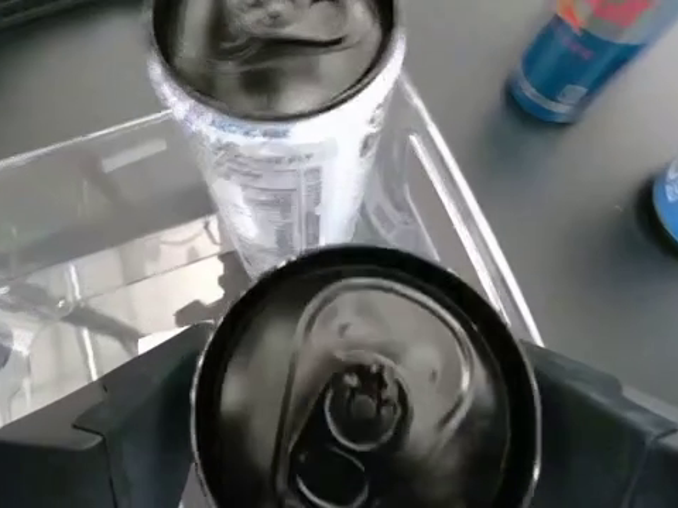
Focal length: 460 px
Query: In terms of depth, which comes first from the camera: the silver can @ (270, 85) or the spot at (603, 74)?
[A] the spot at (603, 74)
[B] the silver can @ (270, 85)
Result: B
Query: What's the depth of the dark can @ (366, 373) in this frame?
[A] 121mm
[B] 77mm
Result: B
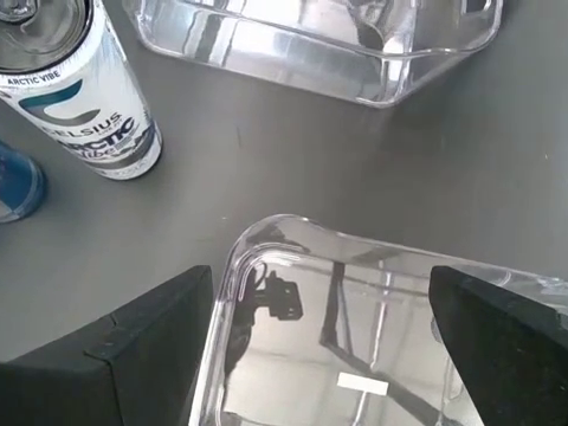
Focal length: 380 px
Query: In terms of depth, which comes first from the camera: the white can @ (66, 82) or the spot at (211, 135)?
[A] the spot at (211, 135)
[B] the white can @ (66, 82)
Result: B
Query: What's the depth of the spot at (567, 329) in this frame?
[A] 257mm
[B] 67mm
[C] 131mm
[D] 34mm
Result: B
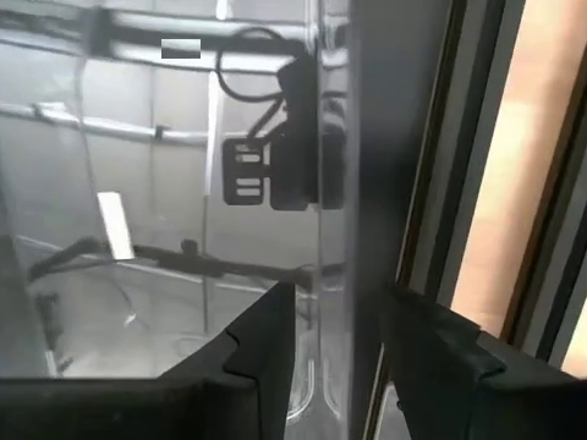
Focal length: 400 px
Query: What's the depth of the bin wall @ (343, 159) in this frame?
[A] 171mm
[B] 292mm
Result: A
